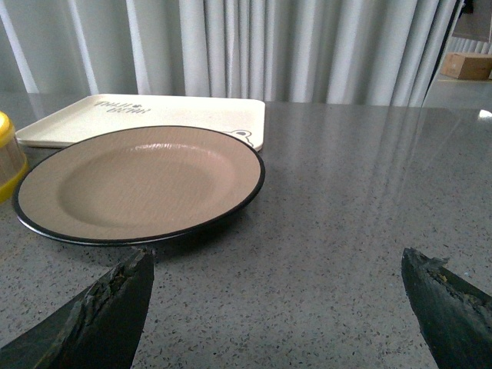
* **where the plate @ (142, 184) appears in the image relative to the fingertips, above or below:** Above.
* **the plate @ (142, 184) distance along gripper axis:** 20.8 centimeters.
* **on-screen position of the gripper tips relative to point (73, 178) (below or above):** Below.
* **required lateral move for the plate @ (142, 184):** Left.
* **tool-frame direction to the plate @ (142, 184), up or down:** Down.
